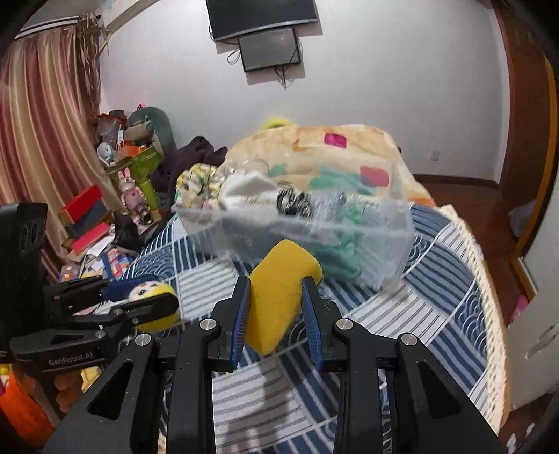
How much farther into the scene does the surface at x=281, y=86 lie than the spot at pixel x=280, y=297?
114.5 centimeters
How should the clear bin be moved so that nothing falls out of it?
Keep it level and support it from both sides, since it is full of loose items.
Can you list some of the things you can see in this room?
I can see a bed with a patterned cover, a clear bin full of items, curtains, wall-mounted screens, a pink toy and a yellowish object in the gripper.
What distance separates the blue patterned bedspread at pixel x=437, y=297 from the camera?
15.8 centimeters
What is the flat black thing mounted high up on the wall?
It looks like a screen, probably a television, with another dark panel below it.
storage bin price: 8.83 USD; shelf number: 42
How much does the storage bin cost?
8.83 USD
